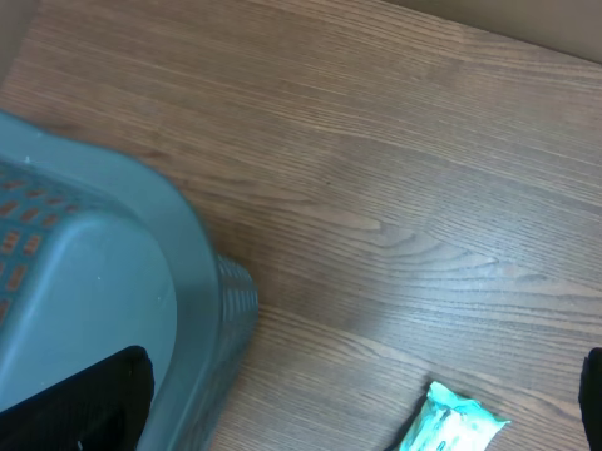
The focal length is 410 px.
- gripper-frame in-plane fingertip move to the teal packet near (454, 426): right: 4 in; down: 11 in
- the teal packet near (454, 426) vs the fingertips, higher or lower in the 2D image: lower
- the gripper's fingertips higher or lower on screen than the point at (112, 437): higher
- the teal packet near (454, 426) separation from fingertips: 13 in
